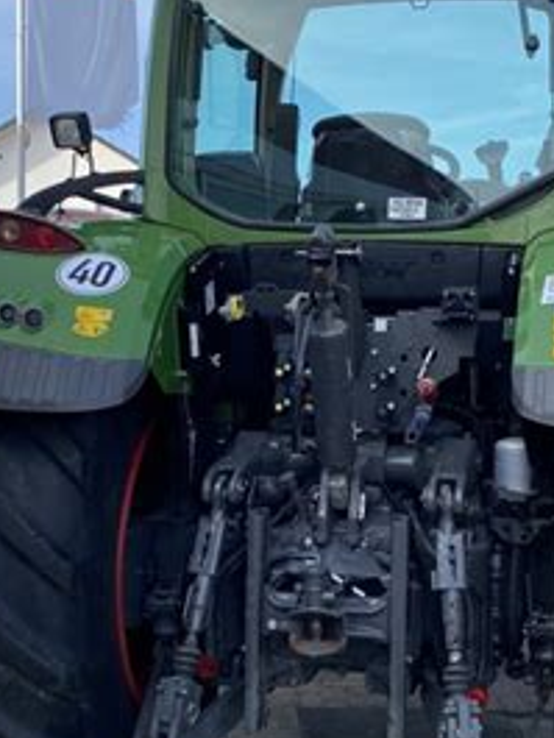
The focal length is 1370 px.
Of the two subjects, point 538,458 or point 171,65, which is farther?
point 171,65

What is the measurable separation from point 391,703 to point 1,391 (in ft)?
3.82

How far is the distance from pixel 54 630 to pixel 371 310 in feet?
4.30

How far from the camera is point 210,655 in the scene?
338cm

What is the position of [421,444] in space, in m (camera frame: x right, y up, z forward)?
(0.38, -0.20, 3.56)

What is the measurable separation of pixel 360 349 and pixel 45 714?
1219 mm

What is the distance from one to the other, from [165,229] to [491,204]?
0.92 metres

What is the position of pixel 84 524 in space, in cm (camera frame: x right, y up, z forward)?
(-46, -37, 323)

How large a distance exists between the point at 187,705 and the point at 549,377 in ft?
3.73

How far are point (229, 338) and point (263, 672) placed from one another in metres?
1.04

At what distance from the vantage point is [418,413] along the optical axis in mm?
3571

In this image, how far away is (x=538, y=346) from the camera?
9.87ft

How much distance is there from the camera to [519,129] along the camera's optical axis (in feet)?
12.8

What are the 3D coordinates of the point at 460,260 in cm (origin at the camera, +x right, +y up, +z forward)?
(50, 30, 377)

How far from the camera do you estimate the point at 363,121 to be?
4005mm

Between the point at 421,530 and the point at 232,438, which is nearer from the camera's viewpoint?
the point at 421,530

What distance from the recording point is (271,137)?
13.4 feet

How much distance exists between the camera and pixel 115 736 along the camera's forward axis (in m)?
3.36

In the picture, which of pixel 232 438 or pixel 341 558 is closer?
pixel 341 558

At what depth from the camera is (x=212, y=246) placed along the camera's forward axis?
3910 millimetres

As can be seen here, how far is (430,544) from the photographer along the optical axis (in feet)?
10.8
